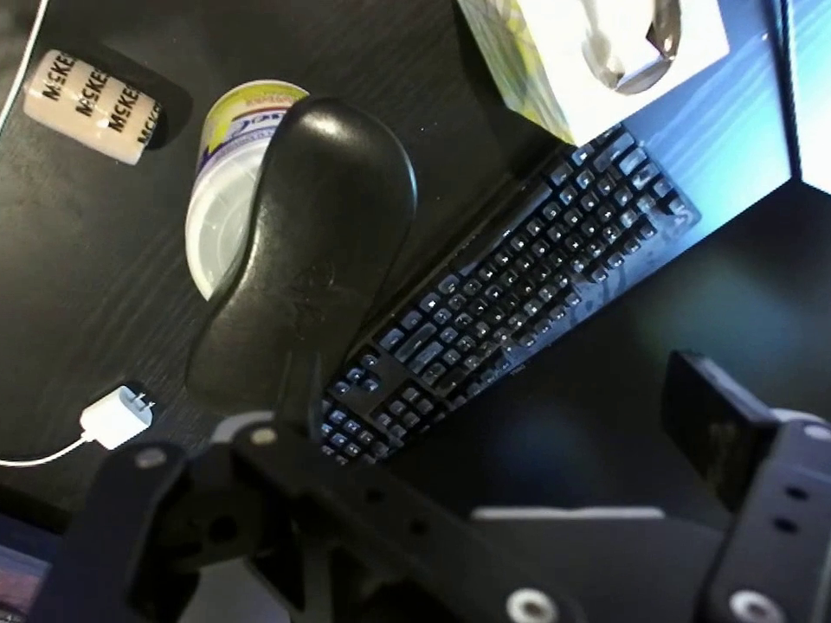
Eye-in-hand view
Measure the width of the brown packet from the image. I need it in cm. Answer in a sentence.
From the image, the width of the brown packet is estimated at 5 cm.
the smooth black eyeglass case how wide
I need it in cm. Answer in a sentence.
The true width of the smooth black eyeglass case is 6 cm.
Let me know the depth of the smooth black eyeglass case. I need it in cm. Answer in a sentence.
The depth of the smooth black eyeglass case is 28 cm.
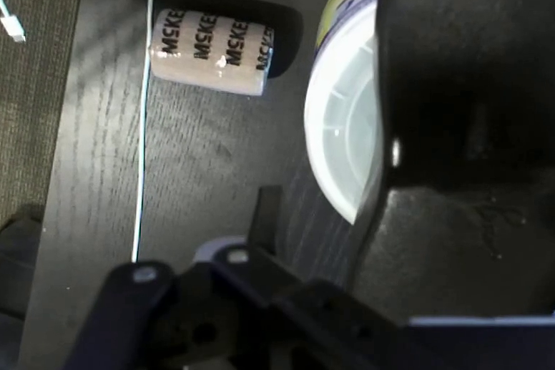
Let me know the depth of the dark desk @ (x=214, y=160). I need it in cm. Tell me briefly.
The depth of the dark desk is 44 cm.
